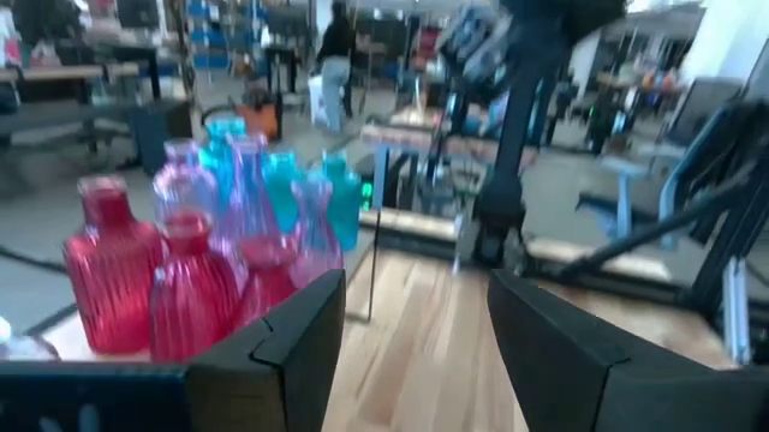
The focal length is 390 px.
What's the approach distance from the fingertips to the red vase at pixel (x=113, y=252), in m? Roughly 0.143 metres
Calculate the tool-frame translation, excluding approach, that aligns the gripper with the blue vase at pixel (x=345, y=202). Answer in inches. Left: 2.3 inches / down: 3.0 inches
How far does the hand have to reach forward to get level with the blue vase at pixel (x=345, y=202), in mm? Roughly 325 millimetres
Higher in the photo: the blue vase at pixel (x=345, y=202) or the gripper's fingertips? The blue vase at pixel (x=345, y=202)
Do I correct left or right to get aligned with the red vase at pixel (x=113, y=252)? Left
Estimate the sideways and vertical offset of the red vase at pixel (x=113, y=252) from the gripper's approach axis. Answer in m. Left: 0.198 metres / down: 0.056 metres
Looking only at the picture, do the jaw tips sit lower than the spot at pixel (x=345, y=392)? No
